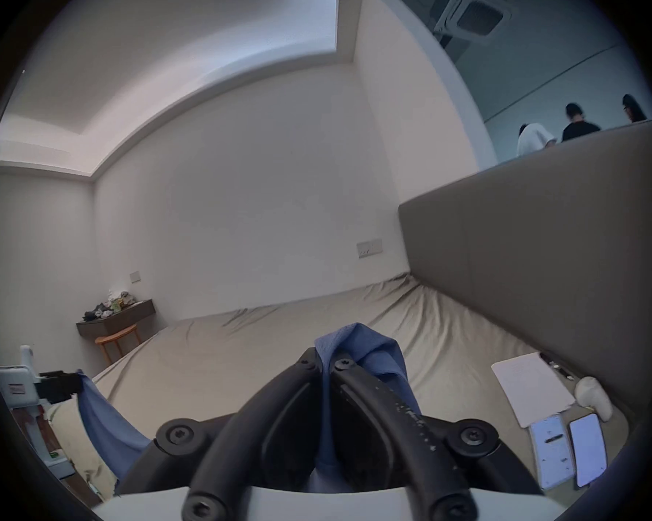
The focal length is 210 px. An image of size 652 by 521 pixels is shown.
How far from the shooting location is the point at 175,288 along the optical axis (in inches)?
57.73

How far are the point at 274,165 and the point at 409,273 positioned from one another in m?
1.216

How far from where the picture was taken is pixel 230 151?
132.4 centimetres

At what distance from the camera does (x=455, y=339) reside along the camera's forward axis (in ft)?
1.782

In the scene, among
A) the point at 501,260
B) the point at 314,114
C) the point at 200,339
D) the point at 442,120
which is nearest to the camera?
the point at 501,260

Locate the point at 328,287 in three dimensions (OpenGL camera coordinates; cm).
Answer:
(1.4, -19.0, -143.1)

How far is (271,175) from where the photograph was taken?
1345mm

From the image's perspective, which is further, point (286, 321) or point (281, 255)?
point (281, 255)

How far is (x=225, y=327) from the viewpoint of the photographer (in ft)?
3.812

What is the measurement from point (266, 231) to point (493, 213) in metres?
1.296

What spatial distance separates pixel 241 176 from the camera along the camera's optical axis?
1347 millimetres

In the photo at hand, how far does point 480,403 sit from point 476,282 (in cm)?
43.5

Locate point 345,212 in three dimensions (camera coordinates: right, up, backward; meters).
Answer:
(0.128, 0.327, -1.365)

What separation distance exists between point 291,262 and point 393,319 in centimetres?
82.4

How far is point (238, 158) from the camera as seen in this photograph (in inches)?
52.41

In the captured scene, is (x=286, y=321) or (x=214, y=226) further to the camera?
(x=214, y=226)

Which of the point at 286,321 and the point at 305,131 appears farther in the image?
the point at 305,131

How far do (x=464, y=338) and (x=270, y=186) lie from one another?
139.4 centimetres

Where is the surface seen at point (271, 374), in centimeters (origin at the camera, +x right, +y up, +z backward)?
(-18.5, -38.7, -62.0)

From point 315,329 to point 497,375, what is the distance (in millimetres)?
739

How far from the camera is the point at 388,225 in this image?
136.5 centimetres

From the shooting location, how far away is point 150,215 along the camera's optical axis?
138.8 cm

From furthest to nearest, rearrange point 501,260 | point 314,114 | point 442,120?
point 314,114 → point 442,120 → point 501,260
